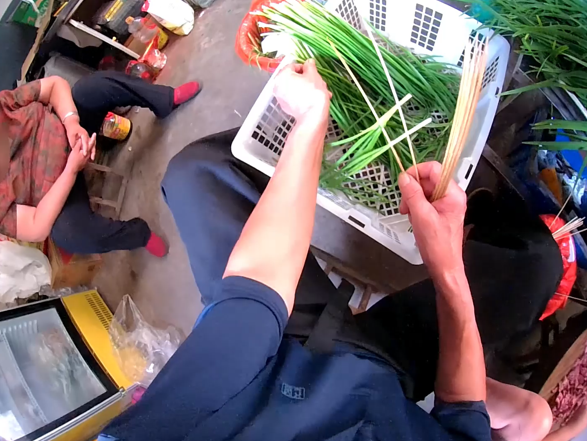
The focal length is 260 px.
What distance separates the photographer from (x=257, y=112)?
393mm

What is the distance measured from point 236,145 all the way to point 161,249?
70.7cm

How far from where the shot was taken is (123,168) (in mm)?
968

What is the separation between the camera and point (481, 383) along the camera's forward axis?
0.228m

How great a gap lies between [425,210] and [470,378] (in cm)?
23.7

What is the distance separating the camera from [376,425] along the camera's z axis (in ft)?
0.610

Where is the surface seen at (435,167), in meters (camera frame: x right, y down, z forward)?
(0.151, -0.058, 0.238)

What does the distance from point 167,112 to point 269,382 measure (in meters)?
1.054

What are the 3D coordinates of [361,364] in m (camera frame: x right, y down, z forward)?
(0.086, 0.178, 0.276)

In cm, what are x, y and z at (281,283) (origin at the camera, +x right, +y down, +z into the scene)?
(-1.3, 6.5, 26.2)

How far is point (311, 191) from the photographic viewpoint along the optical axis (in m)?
0.323

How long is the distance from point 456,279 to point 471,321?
66 millimetres

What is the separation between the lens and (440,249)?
0.228 metres

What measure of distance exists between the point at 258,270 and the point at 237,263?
27mm

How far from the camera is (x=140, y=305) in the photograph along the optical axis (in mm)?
1044

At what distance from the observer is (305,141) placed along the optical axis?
12.37 inches

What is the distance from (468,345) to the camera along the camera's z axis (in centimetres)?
22.9

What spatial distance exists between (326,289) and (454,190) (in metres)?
0.274
